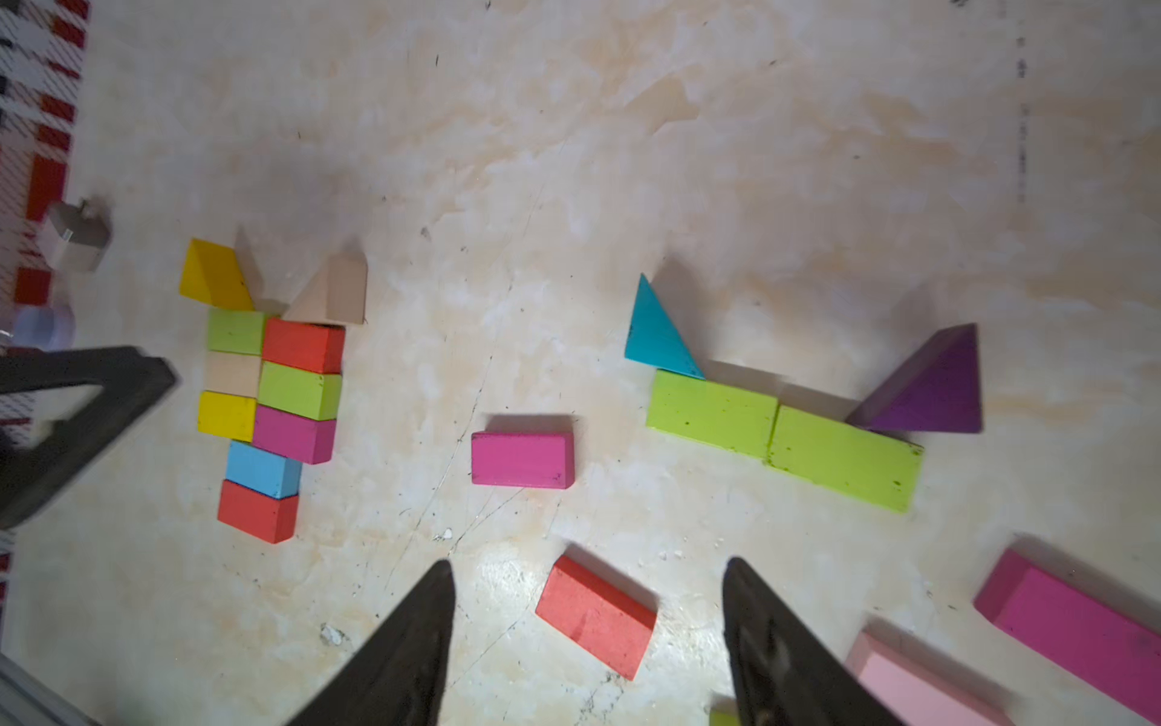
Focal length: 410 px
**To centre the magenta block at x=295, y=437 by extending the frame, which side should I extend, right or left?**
Left

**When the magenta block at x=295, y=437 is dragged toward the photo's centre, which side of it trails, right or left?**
Left

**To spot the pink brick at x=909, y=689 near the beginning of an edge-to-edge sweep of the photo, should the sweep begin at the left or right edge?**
Right

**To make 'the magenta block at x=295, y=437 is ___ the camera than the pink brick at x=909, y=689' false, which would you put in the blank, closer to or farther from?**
Closer to

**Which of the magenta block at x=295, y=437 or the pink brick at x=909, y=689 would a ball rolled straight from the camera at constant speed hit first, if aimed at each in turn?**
The pink brick

